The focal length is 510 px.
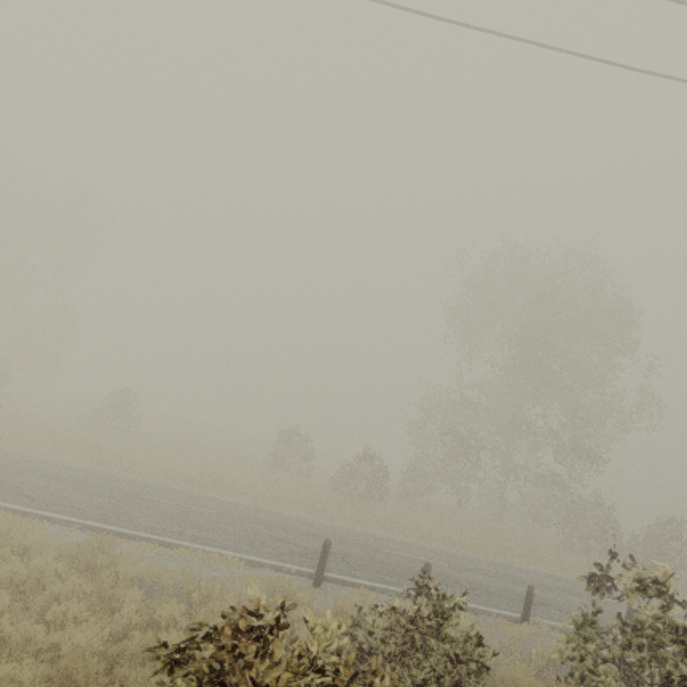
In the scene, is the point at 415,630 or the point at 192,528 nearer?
the point at 415,630

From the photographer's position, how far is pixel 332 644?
3.89 m

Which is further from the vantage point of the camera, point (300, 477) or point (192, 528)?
point (300, 477)

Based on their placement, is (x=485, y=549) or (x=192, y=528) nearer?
(x=192, y=528)

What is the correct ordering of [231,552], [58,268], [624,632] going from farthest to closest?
[58,268], [231,552], [624,632]

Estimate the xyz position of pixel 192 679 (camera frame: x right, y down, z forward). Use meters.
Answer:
(-1.13, 2.58, 3.92)

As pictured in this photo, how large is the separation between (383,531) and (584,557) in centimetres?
1135

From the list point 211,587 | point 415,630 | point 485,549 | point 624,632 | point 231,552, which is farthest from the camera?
point 485,549

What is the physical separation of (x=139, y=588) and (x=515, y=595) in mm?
10075

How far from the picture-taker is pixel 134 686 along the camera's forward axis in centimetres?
574

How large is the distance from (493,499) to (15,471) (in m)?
30.2

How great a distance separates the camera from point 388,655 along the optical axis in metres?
5.83

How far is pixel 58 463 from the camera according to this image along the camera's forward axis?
60.5 ft

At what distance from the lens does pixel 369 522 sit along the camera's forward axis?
2289cm

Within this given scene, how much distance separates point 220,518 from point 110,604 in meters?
7.12

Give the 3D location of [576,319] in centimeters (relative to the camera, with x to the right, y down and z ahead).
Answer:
(1330, -127, 2776)

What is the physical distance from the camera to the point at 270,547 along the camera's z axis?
43.6 feet

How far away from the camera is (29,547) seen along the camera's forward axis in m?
9.53

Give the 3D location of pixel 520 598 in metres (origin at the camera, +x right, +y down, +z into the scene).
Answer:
(5.04, 7.26, 13.63)

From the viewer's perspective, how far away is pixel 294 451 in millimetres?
31237

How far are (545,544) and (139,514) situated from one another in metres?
22.8

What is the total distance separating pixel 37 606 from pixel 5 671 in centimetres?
202
